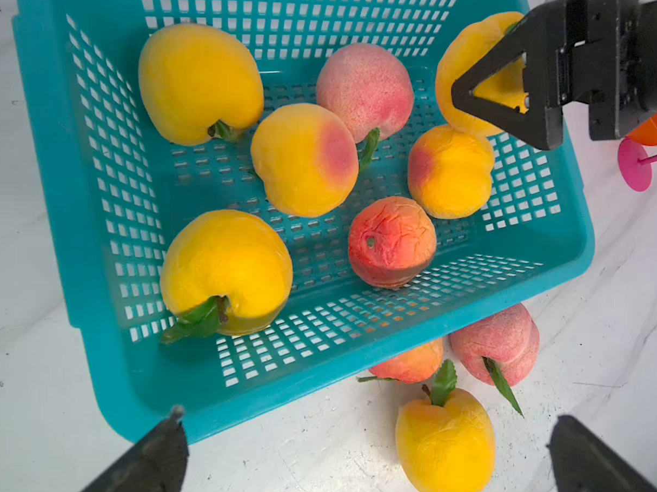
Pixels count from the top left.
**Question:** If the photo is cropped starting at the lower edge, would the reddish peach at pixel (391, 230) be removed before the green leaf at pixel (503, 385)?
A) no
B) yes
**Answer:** A)

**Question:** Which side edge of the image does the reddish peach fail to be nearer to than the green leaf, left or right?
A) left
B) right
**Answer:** B)

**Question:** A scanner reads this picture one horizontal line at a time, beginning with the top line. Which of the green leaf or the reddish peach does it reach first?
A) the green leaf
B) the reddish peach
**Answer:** B)

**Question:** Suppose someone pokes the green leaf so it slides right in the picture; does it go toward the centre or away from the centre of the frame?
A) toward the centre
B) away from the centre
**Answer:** B)

